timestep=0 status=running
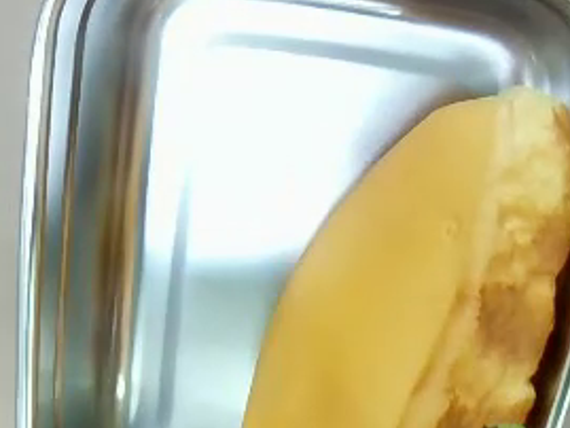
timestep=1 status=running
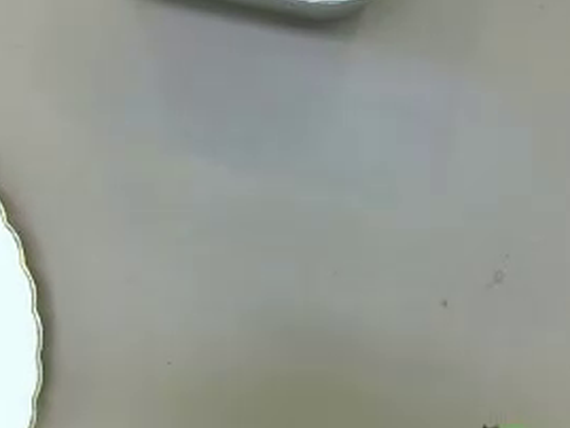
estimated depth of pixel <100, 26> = 32.0 centimetres
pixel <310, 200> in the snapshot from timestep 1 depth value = 32.1 centimetres
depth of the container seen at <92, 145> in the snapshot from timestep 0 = 18.3 centimetres
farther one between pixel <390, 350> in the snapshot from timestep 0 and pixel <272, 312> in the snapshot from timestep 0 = pixel <272, 312> in the snapshot from timestep 0
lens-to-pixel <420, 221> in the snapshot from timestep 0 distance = 16.2 centimetres
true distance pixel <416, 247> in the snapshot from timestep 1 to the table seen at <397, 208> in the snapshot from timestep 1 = 1.8 centimetres
